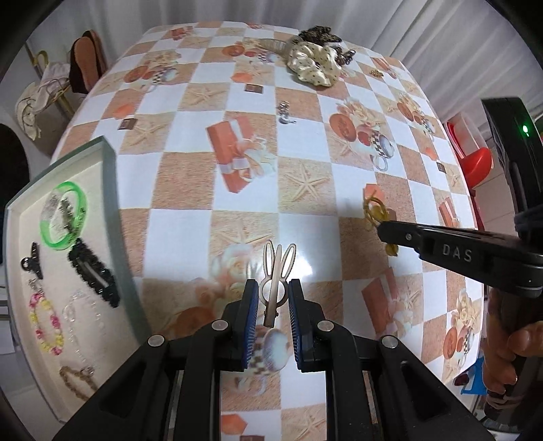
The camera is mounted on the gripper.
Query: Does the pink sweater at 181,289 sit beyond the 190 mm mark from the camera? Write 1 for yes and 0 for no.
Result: no pink sweater in this image
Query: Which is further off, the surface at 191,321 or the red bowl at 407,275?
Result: not in the image
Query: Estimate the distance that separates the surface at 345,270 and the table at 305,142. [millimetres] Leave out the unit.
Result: 154
